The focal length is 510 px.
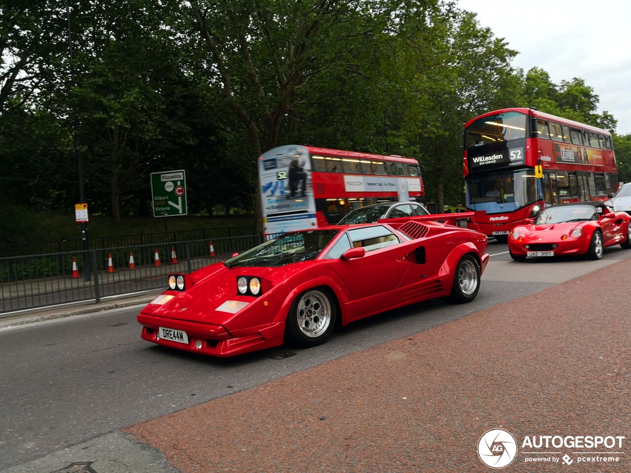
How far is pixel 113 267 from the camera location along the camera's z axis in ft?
35.0

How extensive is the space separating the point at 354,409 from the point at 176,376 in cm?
185

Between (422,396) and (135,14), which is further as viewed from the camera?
(135,14)

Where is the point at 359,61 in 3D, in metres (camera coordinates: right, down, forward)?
(1.66, -6.61, 19.28)

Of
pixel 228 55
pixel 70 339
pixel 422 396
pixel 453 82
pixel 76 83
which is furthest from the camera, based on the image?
pixel 453 82

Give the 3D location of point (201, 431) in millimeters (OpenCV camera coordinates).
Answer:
(-742, 1273, 3340)

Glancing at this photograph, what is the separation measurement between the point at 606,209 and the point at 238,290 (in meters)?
11.1

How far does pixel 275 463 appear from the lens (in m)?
2.83

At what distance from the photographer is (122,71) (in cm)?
1569

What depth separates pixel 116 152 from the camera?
70.9ft

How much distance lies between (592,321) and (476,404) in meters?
2.94

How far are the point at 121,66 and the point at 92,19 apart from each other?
10.6 feet

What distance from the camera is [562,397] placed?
3545mm

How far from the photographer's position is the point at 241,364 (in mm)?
4867

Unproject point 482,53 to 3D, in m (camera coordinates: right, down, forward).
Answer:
(11.48, -12.57, 35.19)

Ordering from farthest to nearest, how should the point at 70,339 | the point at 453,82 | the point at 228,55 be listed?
the point at 453,82
the point at 228,55
the point at 70,339

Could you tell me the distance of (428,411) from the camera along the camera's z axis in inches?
135

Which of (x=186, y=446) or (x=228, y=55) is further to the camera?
(x=228, y=55)

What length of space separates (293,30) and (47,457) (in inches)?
669

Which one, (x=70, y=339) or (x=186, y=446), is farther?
(x=70, y=339)

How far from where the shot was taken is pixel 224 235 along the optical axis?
2575cm

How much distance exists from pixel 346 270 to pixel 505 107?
35.9 m

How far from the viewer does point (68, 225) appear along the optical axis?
2292 cm
